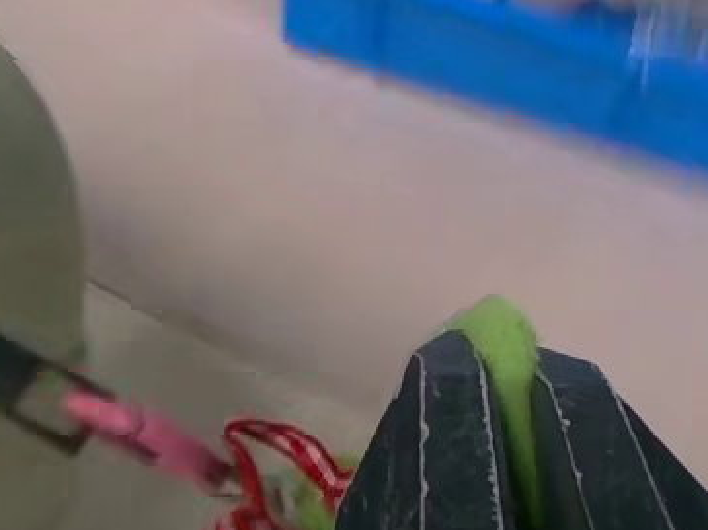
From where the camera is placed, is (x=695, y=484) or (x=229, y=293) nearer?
(x=695, y=484)

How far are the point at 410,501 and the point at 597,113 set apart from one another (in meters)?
0.309

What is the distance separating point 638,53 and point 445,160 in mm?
93

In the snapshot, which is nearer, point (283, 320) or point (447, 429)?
point (447, 429)

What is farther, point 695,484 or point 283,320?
point 283,320

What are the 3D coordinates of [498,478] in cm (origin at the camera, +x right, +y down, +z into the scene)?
(1.2, 1.8, 6.4)

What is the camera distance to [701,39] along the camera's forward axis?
361 millimetres

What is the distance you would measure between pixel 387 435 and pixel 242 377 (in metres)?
0.182

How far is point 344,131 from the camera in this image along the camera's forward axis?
345 mm

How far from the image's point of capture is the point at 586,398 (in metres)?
0.073

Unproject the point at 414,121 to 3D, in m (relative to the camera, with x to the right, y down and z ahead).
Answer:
(0.029, -0.066, 0.358)

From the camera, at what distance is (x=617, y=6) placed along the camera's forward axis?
1.259 ft

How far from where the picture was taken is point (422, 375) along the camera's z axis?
0.078 metres

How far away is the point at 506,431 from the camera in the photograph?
76mm

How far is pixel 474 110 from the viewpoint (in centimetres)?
36.2

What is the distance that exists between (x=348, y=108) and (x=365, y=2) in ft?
0.155

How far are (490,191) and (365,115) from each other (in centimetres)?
6.9

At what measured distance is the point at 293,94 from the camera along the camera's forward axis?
1.181ft

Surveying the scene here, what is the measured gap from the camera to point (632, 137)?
344 mm

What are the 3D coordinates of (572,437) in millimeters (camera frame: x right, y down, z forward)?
(20, 16, 68)

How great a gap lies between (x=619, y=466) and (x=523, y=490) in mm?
11
